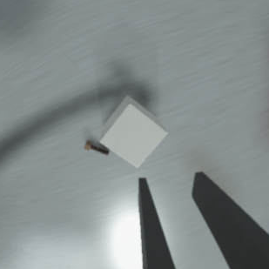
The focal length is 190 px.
<question>Roughly how far is the bolt at (95,148) from the cube at (132,131) in the actual scene in millimeters? Digits only.</question>
<answer>56</answer>
<question>distance from camera to the cube at (132,131) in millimeters? Digits only.</question>
<answer>148</answer>
<question>What's the depth of pixel (67,200) in this frame in millimeters? Digits only.</question>
<answer>214</answer>
